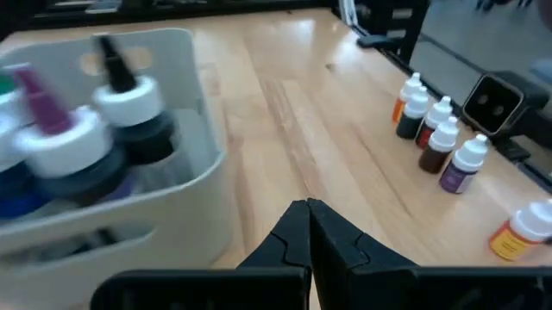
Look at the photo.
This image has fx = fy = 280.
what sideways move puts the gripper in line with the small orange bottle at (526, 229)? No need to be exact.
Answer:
Relative to the jaws, the side-to-side position of the small orange bottle at (526, 229) is 0.13 meters right.
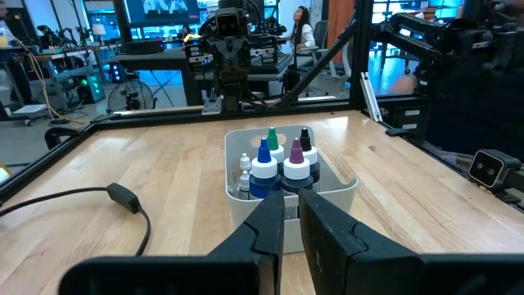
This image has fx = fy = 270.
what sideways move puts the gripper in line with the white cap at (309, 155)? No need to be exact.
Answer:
Relative to the jaws, the side-to-side position of the white cap at (309, 155) is 0.04 meters right.
